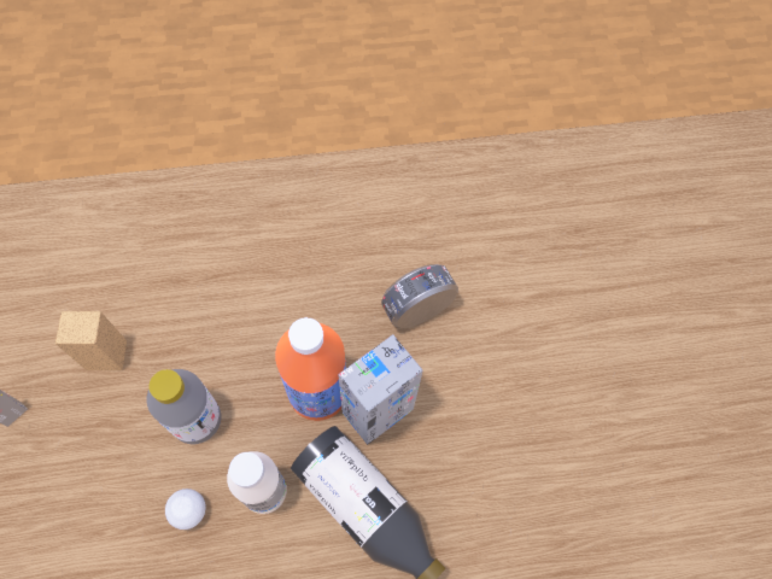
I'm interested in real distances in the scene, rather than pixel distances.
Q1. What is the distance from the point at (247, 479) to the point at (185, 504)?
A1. approximately 11.7 centimeters

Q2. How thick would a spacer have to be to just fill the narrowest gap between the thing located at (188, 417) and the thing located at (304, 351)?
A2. approximately 7.6 centimeters

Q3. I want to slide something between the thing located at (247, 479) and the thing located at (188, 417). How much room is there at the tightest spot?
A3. approximately 6.0 centimeters

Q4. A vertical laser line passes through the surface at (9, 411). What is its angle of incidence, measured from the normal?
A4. approximately 90 deg

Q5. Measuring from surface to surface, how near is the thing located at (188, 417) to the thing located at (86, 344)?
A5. approximately 7.5 centimeters

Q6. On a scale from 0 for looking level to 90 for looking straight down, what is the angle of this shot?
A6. approximately 66 deg

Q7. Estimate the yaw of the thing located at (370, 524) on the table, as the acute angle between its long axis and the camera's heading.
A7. approximately 48 deg

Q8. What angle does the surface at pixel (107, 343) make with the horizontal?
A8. approximately 90 deg

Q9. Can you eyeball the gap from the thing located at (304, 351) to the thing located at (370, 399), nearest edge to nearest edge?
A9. approximately 0.4 centimeters

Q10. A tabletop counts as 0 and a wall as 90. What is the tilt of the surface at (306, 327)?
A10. approximately 0 deg

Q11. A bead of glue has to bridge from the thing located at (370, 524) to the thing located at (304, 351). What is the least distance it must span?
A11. approximately 2.0 centimeters

